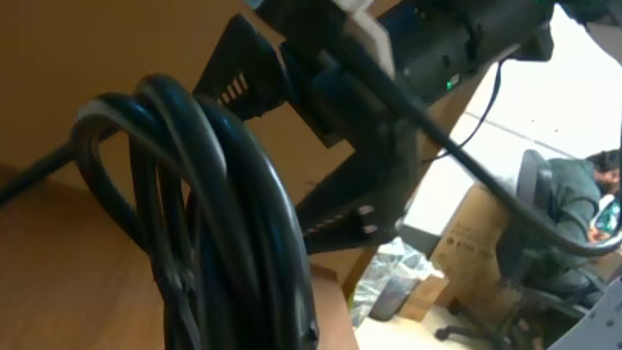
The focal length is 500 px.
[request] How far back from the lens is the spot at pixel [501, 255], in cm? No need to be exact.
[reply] Maybe 249 centimeters.
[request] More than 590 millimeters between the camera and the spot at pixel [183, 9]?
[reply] yes
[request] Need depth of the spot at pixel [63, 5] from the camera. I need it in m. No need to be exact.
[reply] The camera is 0.77 meters from the spot at pixel [63, 5].
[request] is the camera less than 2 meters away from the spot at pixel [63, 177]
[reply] yes
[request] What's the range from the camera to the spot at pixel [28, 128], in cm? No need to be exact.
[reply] Depth: 82 centimeters.
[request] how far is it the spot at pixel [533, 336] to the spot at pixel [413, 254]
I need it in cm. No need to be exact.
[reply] About 75 centimeters, straight-line.
